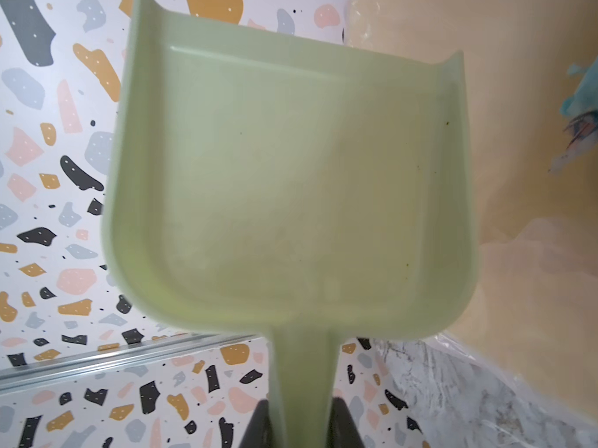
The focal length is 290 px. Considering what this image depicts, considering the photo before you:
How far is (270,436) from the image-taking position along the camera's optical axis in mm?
71

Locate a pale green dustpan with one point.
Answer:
(292, 179)

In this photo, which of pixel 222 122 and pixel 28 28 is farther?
pixel 28 28

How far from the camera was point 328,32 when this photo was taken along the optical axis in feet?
1.35

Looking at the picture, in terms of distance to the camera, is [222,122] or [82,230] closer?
[222,122]

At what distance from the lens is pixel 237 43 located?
0.12m

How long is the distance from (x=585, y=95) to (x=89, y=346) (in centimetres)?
77.0

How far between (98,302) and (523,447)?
26.99 inches

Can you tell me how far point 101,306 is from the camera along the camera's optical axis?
1.734 ft

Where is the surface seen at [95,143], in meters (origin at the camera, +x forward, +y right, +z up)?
(0.389, -0.262, 0.095)

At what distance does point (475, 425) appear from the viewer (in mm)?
419

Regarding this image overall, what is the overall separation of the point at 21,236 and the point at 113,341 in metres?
0.27

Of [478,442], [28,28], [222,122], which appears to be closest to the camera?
[222,122]

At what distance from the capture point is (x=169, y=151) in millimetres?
116

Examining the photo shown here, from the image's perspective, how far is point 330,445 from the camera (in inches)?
2.76

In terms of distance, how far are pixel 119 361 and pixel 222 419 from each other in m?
0.24

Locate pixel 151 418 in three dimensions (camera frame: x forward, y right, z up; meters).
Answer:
(0.539, -0.284, -0.351)

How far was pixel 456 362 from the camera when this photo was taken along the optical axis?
0.45 metres
